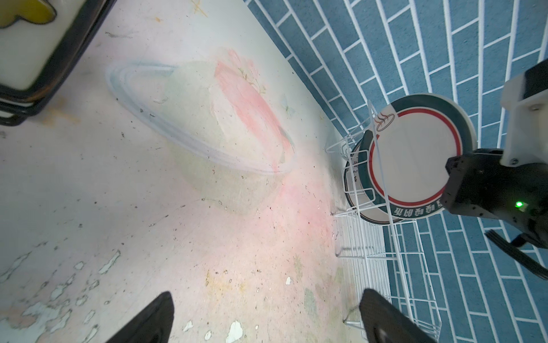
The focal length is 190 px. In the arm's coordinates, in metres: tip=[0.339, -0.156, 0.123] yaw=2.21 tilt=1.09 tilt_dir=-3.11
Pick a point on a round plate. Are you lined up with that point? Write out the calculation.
Round plate: at (415, 157)
Where the gripper would land if lowered vertically: (171, 278)
Error right in the picture ~ 0.313 m
Error up in the picture ~ 0.168 m
Picture right, in the arm's axes = (cos(yaw), sin(yaw)) = (cos(2.21), sin(2.21)) = (-0.597, 0.803)
Picture up, in the arm's axes = (-sin(yaw), cos(yaw)) = (-0.803, -0.597)
Move = error right * picture right + error up * picture up = 0.313 * (-0.597, 0.803) + 0.168 * (-0.803, -0.597) = (-0.322, 0.151) m
New position = tip + move = (0.339, -0.156) + (-0.322, 0.151) = (0.017, -0.005) m
Length of the move = sqrt((-0.322)**2 + 0.151**2) = 0.356 m
Lined up (within 0.02 m)? 0.356 >= 0.02, so no
